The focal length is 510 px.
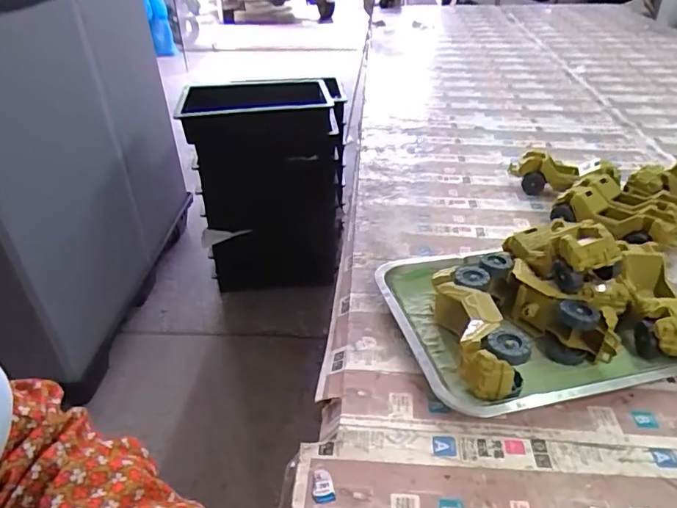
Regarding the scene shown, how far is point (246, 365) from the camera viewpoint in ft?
5.084

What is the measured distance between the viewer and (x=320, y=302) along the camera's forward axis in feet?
6.388

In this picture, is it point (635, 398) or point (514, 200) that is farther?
point (514, 200)

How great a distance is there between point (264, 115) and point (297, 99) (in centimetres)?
11.9

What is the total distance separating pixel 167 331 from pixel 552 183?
1.300 metres

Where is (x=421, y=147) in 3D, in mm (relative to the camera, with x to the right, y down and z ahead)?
(180, -232, 1104)

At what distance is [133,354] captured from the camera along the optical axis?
63.10 inches

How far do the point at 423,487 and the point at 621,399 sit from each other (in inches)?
8.89

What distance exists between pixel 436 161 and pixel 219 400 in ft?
2.909

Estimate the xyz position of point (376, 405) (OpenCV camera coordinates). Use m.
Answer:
(0.037, 0.149, 0.498)

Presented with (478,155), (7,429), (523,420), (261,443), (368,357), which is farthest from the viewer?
(261,443)

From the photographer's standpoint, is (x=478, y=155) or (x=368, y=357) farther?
(x=478, y=155)

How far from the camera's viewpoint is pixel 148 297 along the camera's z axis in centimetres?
180.3

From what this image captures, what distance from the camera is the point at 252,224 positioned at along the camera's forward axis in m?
1.746

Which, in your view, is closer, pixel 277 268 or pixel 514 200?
pixel 514 200

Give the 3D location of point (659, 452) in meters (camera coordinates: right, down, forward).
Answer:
(0.284, 0.176, 0.447)

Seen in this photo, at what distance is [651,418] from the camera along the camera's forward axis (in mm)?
476

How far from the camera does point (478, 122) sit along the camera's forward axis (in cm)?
124.2

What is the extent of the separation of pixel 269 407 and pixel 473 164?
33.54 inches

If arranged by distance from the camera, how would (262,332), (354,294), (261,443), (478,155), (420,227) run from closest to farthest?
(354,294), (420,227), (478,155), (261,443), (262,332)

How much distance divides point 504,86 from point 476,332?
122.5 centimetres

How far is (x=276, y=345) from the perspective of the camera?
1.631m

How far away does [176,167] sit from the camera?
2333mm
